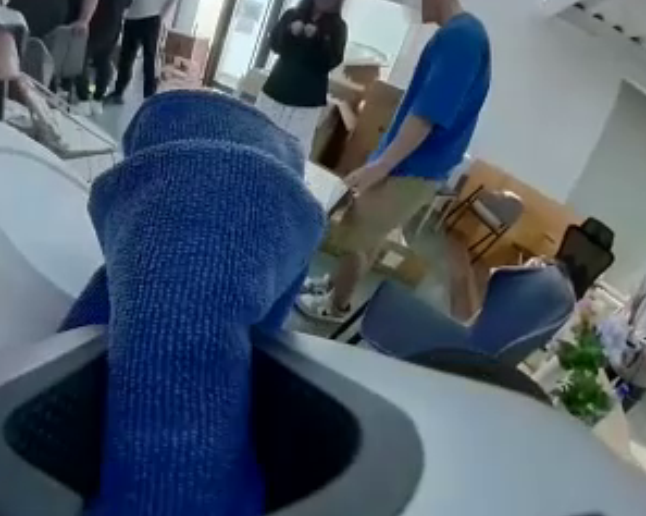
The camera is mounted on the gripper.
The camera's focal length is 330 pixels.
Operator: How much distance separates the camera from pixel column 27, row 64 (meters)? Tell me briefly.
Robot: The estimated depth of pixel column 27, row 64 from the camera is 0.885 m.
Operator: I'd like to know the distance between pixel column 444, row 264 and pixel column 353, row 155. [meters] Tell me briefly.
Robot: The estimated distance from pixel column 353, row 155 to pixel column 444, row 264 is 1.270 m.
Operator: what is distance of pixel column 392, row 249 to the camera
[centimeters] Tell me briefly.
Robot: Pixel column 392, row 249 sits 226.6 cm from the camera.
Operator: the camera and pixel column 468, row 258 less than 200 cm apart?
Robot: no
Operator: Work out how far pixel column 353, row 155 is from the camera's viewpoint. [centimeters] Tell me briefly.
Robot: Relative to the camera, pixel column 353, row 155 sits at a depth of 282.2 cm.
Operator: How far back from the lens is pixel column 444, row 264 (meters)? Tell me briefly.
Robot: Pixel column 444, row 264 sits 3.159 m from the camera.
